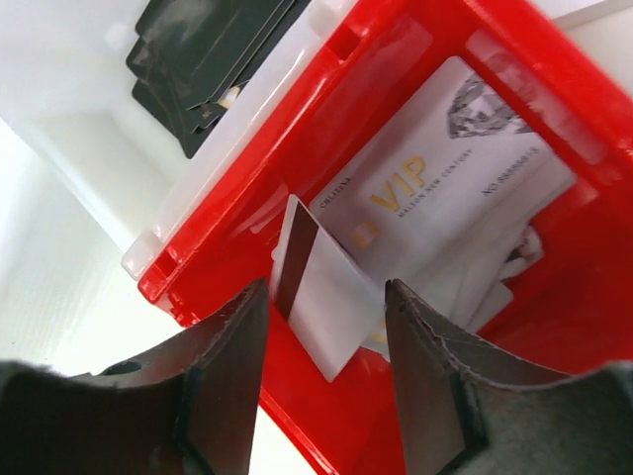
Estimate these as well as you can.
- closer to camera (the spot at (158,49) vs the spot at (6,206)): The spot at (158,49).
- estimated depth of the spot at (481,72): 157 millimetres.
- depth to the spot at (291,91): 119 millimetres.
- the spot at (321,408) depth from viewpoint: 192 millimetres.
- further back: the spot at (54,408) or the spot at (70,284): The spot at (70,284).
